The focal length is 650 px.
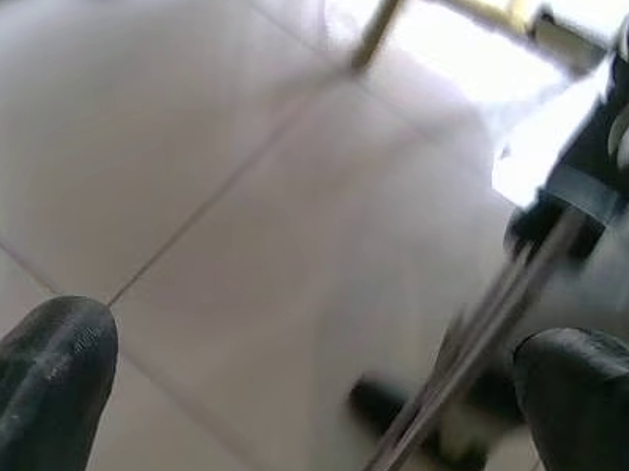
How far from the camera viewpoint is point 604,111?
26.5 centimetres

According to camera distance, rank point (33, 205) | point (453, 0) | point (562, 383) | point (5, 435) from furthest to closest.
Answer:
point (453, 0), point (33, 205), point (562, 383), point (5, 435)

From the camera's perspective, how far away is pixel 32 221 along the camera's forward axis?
82.5 cm

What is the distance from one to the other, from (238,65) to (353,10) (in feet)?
0.710

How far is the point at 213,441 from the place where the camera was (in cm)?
76.9

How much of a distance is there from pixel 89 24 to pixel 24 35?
0.094 m

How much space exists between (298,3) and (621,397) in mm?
1028

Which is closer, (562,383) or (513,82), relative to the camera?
(562,383)

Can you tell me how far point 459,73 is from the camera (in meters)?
1.042

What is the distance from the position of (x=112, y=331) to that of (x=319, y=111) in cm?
88.6

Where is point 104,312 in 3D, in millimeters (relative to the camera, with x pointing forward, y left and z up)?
(98, 33, -12)

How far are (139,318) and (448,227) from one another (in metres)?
0.442

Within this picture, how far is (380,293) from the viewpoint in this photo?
872 mm

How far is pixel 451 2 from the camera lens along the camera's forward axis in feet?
3.596

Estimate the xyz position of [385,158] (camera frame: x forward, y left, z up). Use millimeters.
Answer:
(951, -99, 110)

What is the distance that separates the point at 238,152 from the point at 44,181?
26.7 centimetres

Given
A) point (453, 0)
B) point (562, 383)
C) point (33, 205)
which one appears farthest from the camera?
point (453, 0)

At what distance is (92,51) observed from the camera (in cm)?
92.8

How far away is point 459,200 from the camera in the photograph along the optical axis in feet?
3.109

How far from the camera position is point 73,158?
0.864 m

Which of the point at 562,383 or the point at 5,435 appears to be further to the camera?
the point at 562,383

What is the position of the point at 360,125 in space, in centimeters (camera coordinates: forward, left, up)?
(96.5, -6.3, 16.0)
